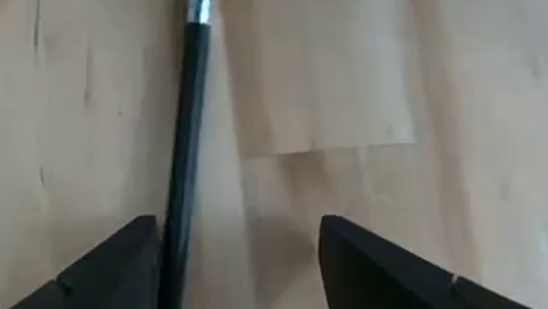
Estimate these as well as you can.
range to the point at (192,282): 11 cm
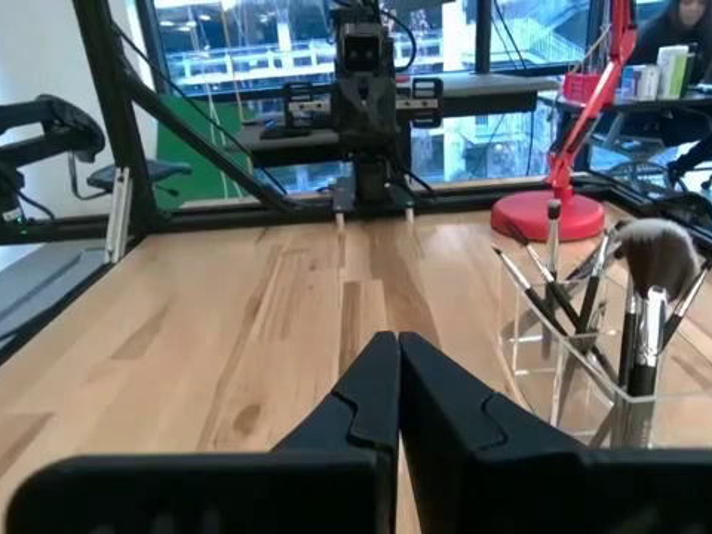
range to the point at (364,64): 55 cm
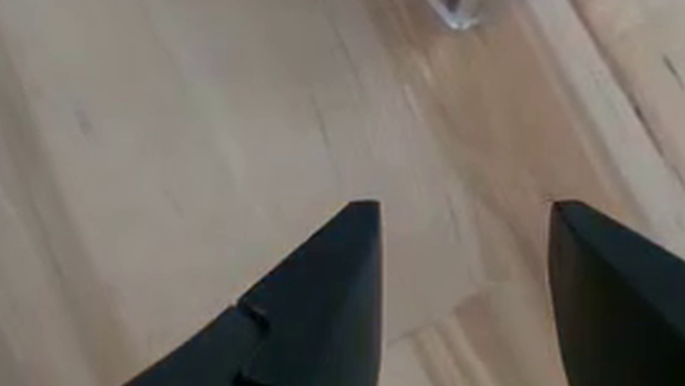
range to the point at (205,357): 7 cm
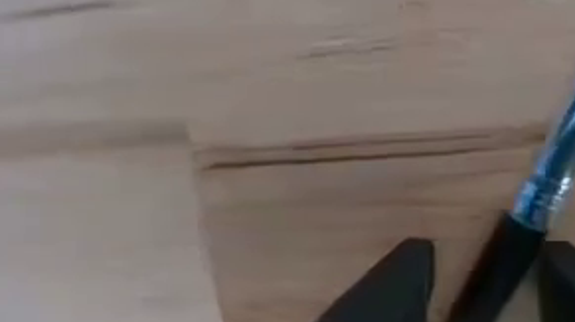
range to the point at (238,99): 8 cm
